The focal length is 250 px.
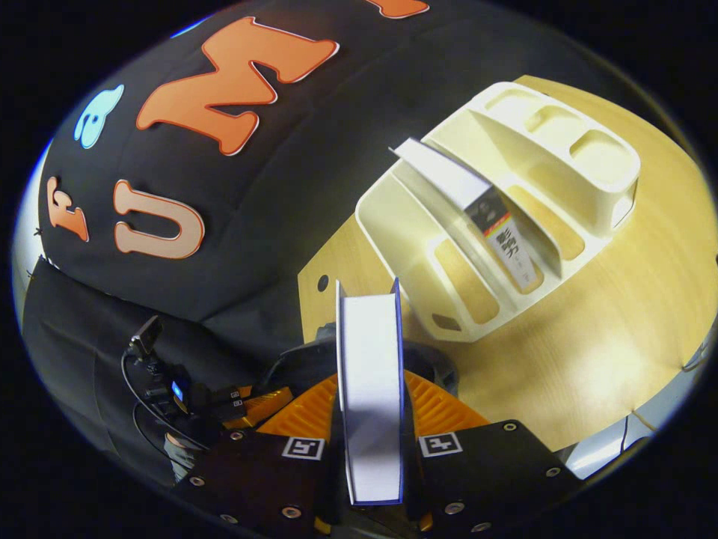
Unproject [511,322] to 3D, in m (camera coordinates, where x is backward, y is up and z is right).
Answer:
(-0.287, -0.085, 0.222)

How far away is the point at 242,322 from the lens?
906 mm

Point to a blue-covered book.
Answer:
(371, 390)

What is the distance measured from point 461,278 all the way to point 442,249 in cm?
7.6

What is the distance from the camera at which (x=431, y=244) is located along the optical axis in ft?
1.405

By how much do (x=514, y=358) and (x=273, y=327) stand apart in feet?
3.067

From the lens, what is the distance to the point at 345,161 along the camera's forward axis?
1.699ft

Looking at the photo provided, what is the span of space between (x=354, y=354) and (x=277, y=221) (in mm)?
587

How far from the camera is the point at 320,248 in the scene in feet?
2.559

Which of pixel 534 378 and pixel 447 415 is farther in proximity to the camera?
pixel 534 378

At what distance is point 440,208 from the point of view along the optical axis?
14.76 inches

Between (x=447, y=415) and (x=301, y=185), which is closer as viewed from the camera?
(x=447, y=415)

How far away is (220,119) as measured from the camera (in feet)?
1.020

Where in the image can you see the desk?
(616, 329)

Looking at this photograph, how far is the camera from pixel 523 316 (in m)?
0.276

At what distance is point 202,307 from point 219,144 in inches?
29.08

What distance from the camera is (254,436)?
0.059 m

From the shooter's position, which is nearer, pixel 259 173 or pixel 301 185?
pixel 259 173

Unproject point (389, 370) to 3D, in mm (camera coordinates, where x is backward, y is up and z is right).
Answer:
(-105, -55, 14)
